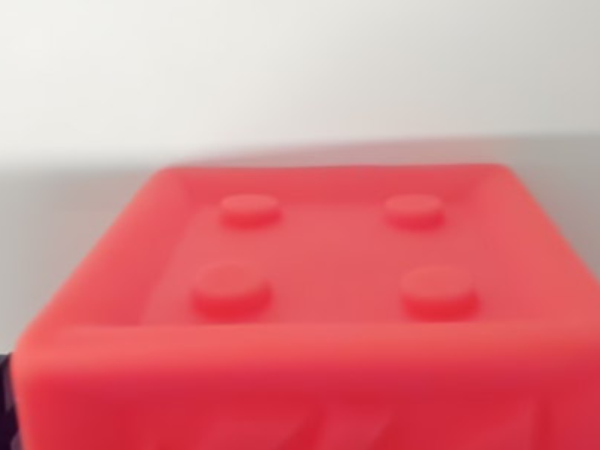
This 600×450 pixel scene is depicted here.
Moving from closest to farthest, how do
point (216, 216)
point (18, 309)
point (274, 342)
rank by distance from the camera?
point (274, 342), point (216, 216), point (18, 309)

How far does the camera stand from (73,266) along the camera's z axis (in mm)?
118

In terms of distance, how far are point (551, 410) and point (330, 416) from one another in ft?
0.07

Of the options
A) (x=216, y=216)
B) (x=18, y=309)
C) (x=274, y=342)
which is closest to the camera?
(x=274, y=342)

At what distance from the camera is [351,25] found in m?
0.10

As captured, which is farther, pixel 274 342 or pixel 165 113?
pixel 165 113

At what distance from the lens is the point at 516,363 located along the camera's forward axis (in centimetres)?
6.6

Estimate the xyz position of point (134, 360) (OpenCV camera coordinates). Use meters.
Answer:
(-0.014, 0.012, 0.068)

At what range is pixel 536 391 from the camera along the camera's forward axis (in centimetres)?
6.7

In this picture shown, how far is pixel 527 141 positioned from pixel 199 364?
0.06m

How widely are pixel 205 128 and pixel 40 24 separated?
2.7cm

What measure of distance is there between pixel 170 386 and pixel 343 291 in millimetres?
20

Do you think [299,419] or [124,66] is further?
[124,66]

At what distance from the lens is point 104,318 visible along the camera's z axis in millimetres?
73

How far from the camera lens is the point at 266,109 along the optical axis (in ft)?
0.35

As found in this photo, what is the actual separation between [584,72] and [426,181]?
0.03m

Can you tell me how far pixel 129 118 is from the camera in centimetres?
11.0

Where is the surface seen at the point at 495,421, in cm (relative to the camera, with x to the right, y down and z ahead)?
(1.7, 1.7, 6.8)

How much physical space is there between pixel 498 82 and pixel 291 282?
0.155ft

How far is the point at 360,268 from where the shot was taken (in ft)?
0.27

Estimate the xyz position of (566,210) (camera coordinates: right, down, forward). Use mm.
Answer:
(40, -2, 111)

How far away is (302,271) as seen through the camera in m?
0.08
